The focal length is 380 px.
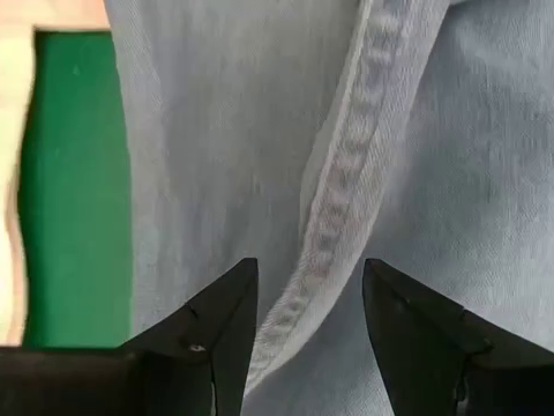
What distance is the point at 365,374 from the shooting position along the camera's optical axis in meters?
0.151

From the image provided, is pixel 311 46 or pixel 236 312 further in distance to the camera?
pixel 311 46

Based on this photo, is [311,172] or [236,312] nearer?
[236,312]

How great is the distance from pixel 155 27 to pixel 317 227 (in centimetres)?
10.9

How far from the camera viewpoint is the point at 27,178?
162 mm

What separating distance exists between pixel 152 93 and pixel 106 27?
3.7 centimetres

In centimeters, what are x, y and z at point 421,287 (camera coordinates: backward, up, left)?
(-8.6, -1.8, -3.3)

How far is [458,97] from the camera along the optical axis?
5.54 inches

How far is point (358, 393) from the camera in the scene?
152 millimetres

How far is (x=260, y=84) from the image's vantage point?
0.154 meters

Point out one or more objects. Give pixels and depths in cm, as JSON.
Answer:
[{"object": "green mat", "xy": [83, 186], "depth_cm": 16.2}]

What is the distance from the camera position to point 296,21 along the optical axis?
149 mm

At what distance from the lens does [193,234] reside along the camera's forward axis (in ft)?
0.527

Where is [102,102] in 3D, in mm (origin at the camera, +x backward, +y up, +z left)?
(-164, 47, 78)

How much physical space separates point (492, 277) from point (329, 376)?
0.246 feet

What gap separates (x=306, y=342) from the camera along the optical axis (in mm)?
149

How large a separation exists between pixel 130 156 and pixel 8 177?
0.178 ft
